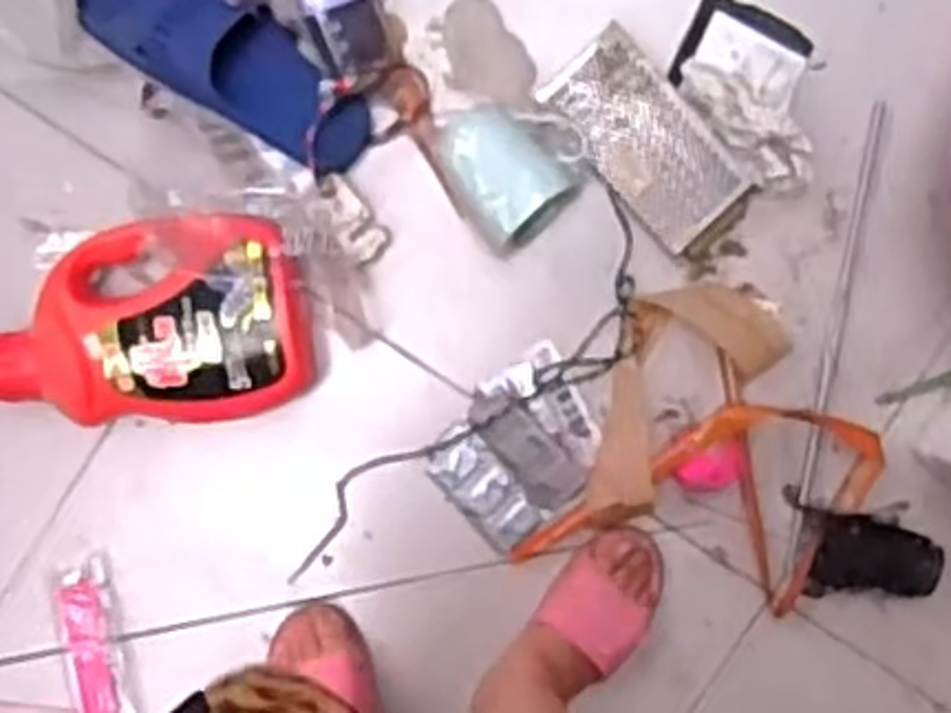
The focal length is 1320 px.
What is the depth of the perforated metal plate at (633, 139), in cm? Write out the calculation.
Endpoints: (571, 62), (719, 232)
Actual span ≈ 20.2 cm
Apparent span = √((719 - 571)² + (232 - 62)²) = 225 px
Distance from the camera = focal length × actual span / apparent span = 1320 × 20.2 / 225 = 118.5 cm
